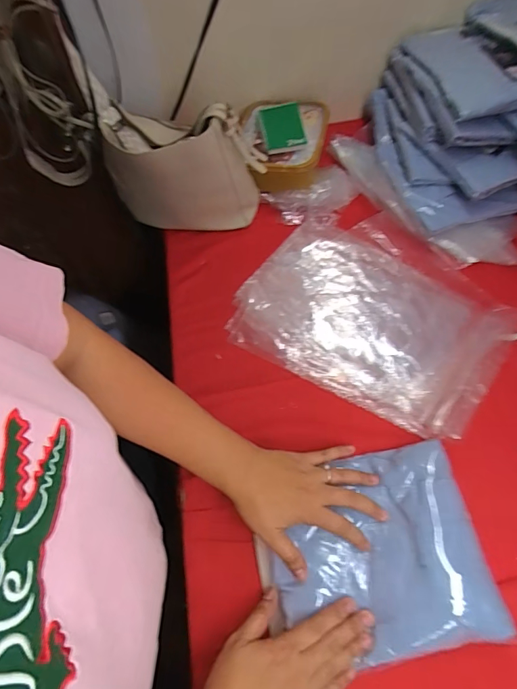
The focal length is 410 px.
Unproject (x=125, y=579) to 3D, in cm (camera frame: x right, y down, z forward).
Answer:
(-9.9, 17.3, 32.7)

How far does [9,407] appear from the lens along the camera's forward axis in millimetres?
231

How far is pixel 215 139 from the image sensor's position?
569 millimetres

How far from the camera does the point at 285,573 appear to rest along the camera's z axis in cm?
50.4

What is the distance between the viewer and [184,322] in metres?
0.67

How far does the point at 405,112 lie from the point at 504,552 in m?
0.73

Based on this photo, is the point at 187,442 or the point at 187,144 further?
the point at 187,144

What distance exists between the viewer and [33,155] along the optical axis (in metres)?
0.68

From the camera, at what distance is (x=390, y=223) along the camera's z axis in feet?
2.37

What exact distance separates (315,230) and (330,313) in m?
0.18

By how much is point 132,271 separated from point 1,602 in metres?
0.73

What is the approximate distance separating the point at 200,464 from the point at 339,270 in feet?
1.35

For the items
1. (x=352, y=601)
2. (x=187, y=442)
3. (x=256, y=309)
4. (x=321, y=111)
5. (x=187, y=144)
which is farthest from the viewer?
(x=321, y=111)

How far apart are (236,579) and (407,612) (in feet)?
0.64

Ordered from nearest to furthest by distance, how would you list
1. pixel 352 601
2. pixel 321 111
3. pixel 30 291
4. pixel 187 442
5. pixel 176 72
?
pixel 30 291, pixel 187 442, pixel 352 601, pixel 321 111, pixel 176 72

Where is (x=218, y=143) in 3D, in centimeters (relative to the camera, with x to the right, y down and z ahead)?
(-5.8, -29.6, 57.4)

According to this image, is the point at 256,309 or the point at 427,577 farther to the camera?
the point at 256,309

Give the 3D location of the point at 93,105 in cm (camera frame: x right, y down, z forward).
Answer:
(-25.2, -36.7, 59.8)

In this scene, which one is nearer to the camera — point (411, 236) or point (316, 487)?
point (316, 487)

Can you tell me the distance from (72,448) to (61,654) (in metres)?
0.10

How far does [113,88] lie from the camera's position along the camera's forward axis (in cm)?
74.8

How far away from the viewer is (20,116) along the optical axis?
0.61m

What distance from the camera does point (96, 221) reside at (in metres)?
0.79
